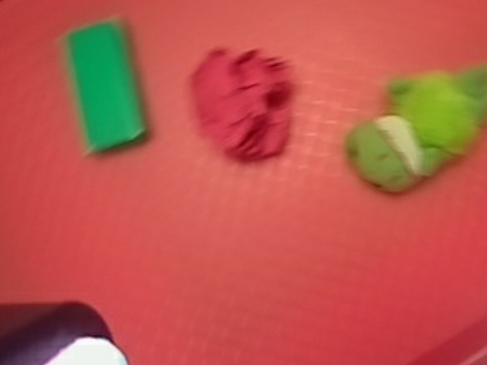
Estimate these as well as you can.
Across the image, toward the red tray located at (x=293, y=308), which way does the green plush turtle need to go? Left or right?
left

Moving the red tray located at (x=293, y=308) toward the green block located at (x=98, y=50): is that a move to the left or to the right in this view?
left

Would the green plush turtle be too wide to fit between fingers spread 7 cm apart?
no

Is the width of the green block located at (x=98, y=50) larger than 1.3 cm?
yes

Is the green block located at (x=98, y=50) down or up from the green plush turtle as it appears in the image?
up

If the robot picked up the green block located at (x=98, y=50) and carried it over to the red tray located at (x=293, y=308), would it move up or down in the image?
down

